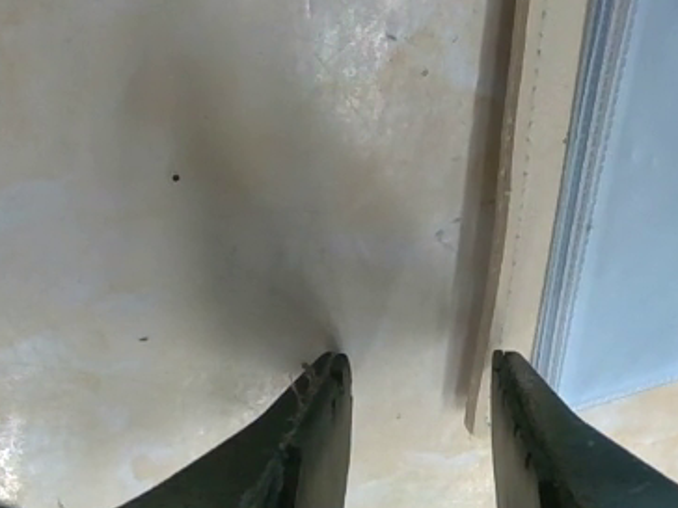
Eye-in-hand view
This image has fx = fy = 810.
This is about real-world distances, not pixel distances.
Operator: What's the straight distance from the point at x=252, y=64 over to the point at x=278, y=2? Round it.
Robot: I get 1 cm.
Operator: I'd like to know the distance between the point at x=498, y=309 and the point at x=187, y=239. Round it.
Robot: Looks like 6 cm.
Operator: The point at x=498, y=309 closer than 30 cm to the lens? Answer yes or no.
Robot: yes
Operator: Depth-wise, the point at x=382, y=486 or the point at x=334, y=257: which comes first?
Robot: That's the point at x=334, y=257.
Operator: So how far away from us is the point at x=252, y=64 in this picture? Round it.
Robot: I'd estimate 12 cm.
